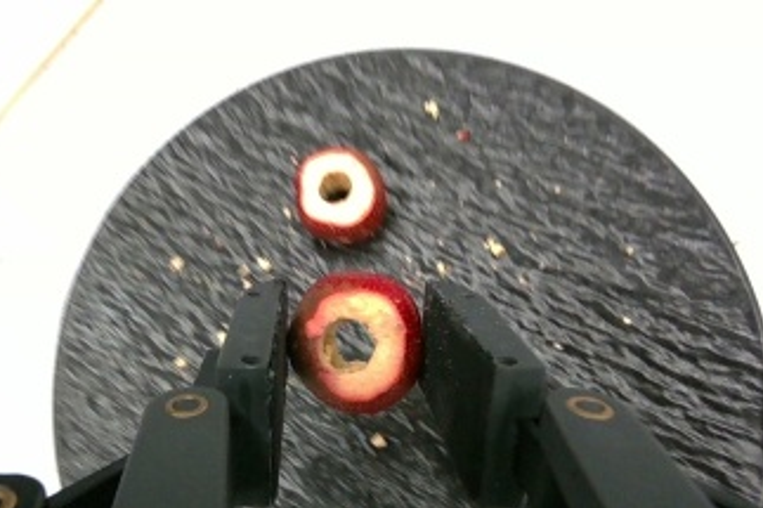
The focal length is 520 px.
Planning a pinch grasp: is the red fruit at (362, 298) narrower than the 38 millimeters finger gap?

Yes.

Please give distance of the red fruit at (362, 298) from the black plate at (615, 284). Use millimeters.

99 millimeters.

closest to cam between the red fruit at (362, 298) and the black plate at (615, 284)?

The red fruit.

